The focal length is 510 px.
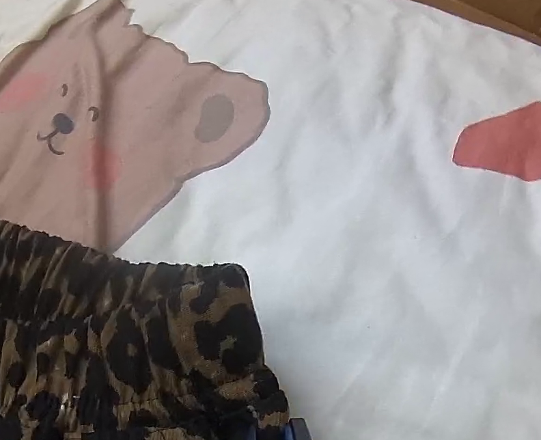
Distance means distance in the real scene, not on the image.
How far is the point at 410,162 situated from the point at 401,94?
5.1 cm

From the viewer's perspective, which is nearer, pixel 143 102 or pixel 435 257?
pixel 435 257

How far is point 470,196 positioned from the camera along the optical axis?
0.744ft

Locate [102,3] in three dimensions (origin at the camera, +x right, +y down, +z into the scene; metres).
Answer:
(-0.124, -0.168, 0.346)

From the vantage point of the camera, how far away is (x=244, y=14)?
322mm

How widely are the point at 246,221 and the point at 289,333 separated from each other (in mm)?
54

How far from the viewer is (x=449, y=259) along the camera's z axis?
207mm

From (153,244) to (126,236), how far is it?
1.4cm

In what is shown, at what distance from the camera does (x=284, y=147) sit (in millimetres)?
247

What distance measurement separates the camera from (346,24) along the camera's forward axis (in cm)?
31.1

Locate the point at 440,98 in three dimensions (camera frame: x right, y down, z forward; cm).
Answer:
(9.3, -7.0, 26.7)

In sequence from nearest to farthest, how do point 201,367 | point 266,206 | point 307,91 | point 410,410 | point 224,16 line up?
point 201,367
point 410,410
point 266,206
point 307,91
point 224,16

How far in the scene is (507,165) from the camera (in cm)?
23.6

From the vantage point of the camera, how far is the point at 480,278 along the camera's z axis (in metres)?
0.201

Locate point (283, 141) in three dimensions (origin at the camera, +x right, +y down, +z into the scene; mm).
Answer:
(6, -39, 251)

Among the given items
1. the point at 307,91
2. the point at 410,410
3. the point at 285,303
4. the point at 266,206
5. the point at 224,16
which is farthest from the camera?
the point at 224,16

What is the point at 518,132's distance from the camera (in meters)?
0.249

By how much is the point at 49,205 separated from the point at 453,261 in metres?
0.187

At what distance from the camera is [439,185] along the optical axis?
0.231m

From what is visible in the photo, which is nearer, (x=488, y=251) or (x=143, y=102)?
(x=488, y=251)

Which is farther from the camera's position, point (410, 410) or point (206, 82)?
point (206, 82)

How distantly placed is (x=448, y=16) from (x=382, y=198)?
0.173m

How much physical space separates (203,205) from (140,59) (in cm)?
13.2
